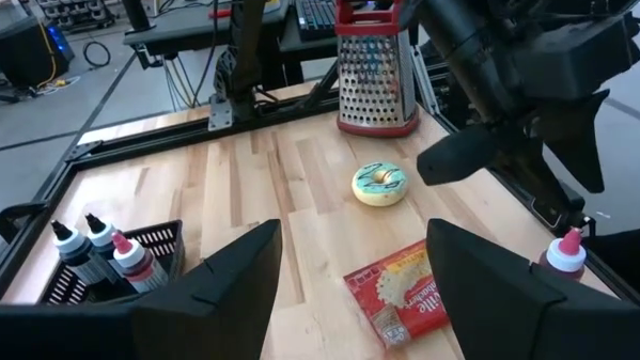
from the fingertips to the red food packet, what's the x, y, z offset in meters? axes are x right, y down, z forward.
(0.066, 0.112, 0.272)
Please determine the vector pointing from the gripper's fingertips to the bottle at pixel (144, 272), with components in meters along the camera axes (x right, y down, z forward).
(-0.211, 0.095, 0.275)
